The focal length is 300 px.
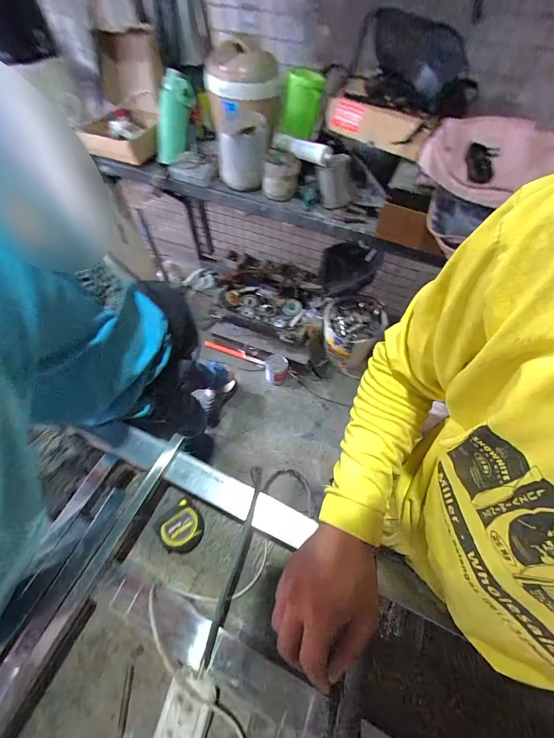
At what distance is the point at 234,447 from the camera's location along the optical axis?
130.7 cm

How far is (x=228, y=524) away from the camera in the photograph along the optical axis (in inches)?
20.01

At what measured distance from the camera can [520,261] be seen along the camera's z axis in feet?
0.574

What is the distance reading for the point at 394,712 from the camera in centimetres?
40.9

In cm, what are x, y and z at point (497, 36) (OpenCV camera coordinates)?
(57.1, -86.4, 76.6)

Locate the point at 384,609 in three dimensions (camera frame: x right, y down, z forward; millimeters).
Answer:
(166, 371, 456)

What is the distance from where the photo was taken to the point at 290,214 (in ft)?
3.055

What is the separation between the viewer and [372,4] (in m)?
0.672

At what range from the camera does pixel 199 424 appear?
131.3 cm

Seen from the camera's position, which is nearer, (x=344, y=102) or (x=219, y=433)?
(x=344, y=102)

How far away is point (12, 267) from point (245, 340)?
1244 millimetres

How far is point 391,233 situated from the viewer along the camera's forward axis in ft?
2.698

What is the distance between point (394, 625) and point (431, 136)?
3.366 feet

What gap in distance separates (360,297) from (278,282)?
44.8 cm

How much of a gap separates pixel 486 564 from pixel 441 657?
0.350 m

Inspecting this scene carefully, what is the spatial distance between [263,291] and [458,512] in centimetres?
144.1

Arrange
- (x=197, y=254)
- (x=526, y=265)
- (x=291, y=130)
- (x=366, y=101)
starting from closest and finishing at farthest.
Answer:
(x=526, y=265), (x=366, y=101), (x=291, y=130), (x=197, y=254)

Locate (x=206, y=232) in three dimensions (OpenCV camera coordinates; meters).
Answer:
(-0.401, -0.777, 1.683)

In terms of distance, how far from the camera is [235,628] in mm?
436

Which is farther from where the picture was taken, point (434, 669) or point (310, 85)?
point (310, 85)

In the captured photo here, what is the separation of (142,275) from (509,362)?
7.112 feet

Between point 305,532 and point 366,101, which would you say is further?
point 366,101

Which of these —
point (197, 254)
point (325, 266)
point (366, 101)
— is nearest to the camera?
point (366, 101)
